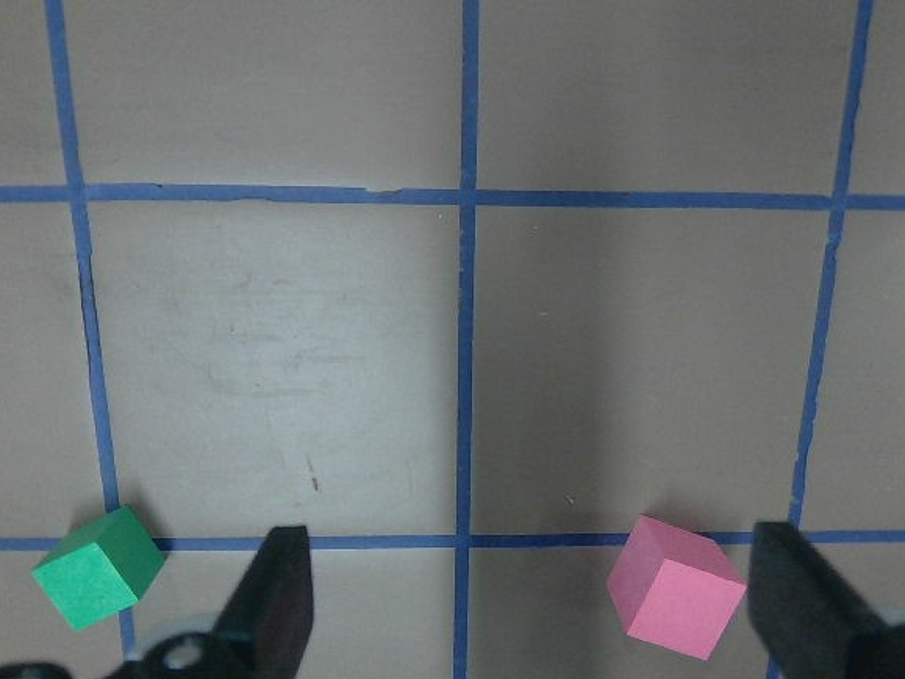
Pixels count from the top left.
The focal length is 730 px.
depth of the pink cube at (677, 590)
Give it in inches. 18.3 inches
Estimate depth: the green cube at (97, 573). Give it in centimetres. 45.8 centimetres
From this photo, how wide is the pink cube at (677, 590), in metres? 0.082 metres
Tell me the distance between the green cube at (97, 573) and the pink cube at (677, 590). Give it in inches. 14.4 inches
